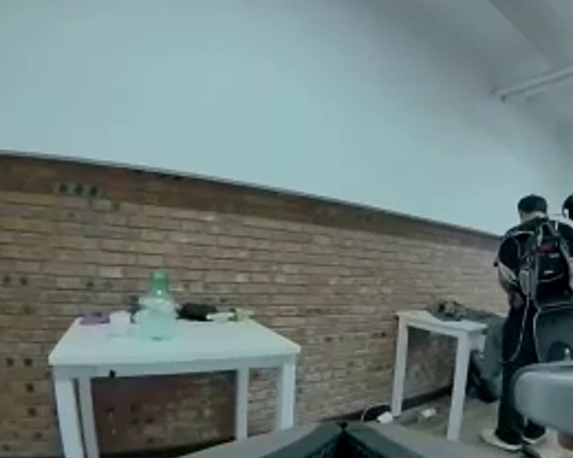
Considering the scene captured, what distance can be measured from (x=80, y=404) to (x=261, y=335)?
0.906 m

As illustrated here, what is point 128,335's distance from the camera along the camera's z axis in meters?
1.159

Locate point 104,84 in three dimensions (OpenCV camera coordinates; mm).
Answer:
(-811, -643, 1374)

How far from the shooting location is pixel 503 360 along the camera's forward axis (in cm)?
157.5

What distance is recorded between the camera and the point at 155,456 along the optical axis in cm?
142.5

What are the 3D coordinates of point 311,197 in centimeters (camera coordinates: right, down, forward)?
(13.8, -17.9, 184.3)

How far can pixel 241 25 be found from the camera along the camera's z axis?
167.8 cm

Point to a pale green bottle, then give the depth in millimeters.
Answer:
(157, 304), 1178 millimeters

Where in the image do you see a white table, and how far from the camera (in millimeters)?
(175,346), 1098 millimeters

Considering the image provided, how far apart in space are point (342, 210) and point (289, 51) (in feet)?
3.228

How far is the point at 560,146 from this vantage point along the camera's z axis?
354.8 centimetres

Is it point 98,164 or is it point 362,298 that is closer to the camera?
point 98,164

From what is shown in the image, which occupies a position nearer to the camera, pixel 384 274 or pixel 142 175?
pixel 142 175

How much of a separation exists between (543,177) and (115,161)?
161.45 inches

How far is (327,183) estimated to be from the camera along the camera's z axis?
1.843m

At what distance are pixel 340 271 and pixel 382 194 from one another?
0.553 m

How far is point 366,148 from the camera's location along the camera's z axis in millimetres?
1992

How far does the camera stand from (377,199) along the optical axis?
2.005 metres

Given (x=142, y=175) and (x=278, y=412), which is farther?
(x=142, y=175)
